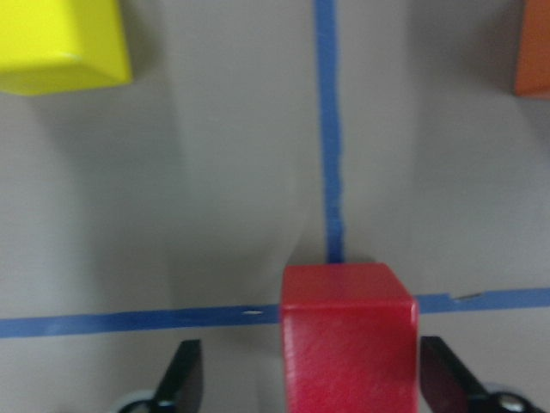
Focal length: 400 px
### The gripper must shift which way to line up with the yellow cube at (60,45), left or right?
left

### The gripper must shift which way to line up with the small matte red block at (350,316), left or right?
right

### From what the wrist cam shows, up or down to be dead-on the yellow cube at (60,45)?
up

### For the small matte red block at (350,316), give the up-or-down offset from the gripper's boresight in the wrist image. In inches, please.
up 0.8 inches

